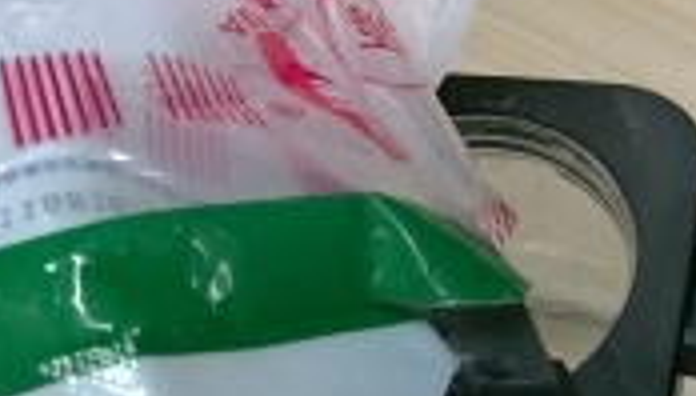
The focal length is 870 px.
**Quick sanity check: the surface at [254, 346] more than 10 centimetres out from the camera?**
Nope.

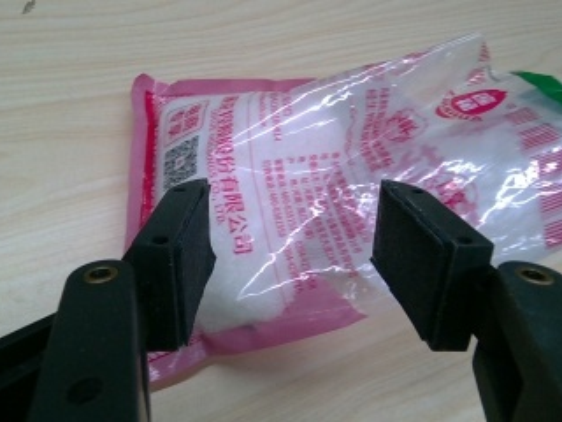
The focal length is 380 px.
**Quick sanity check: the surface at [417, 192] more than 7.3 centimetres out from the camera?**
Yep.

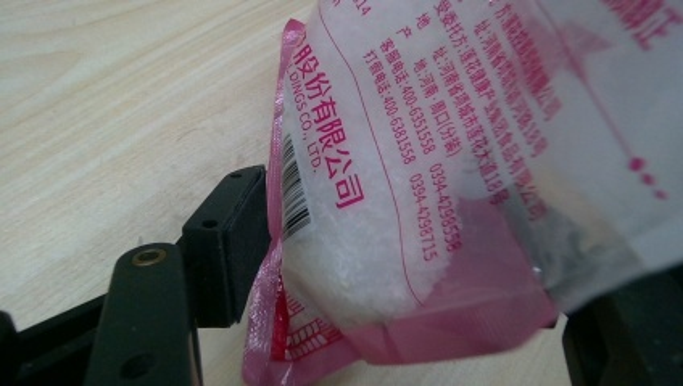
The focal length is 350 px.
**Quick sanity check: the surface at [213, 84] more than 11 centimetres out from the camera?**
Yep.

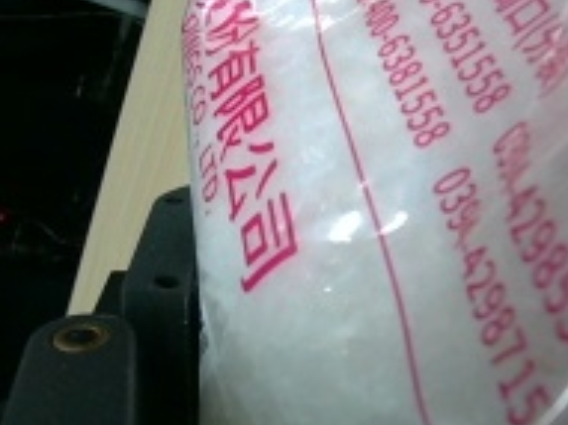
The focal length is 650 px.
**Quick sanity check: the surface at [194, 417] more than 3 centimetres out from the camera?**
Yep.

